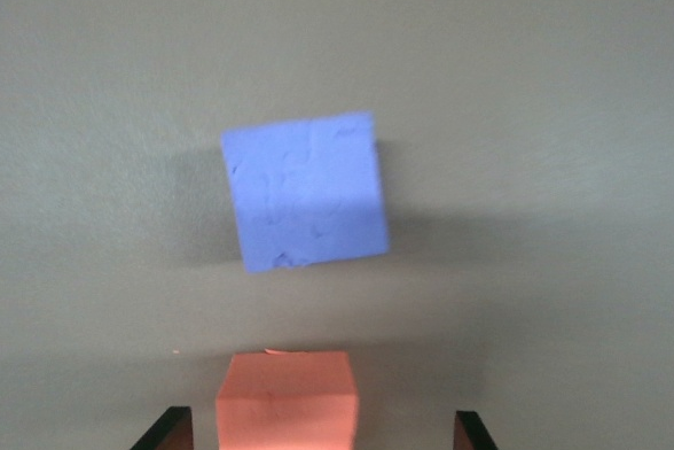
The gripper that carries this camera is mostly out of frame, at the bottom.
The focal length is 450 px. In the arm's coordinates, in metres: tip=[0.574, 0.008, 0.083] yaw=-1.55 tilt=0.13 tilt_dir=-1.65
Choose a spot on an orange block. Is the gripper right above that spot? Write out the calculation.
Orange block: pixel (285, 405)
Where the gripper would land: (319, 398)
Gap right in the picture ≈ -0.015 m
Gap up in the picture ≈ -0.002 m
Picture right, in the arm's axes = (cos(yaw), sin(yaw)) = (cos(-1.55), sin(-1.55)) = (0.021, -1.000)
Picture up, in the arm's axes = (-sin(yaw), cos(yaw)) = (1.000, 0.021)
Move = gap right * picture right + gap up * picture up = -0.015 * (0.021, -1.000) + (-0.002) * (1.000, 0.021) = (-0.002, 0.015) m
New position = tip + move = (0.574, 0.008) + (-0.002, 0.015) = (0.572, 0.023) m
Length of the move = sqrt((-0.002)^2 + 0.015^2) = 0.015 m
Lined up (within 0.02 m)? 0.015 < 0.02, so yes
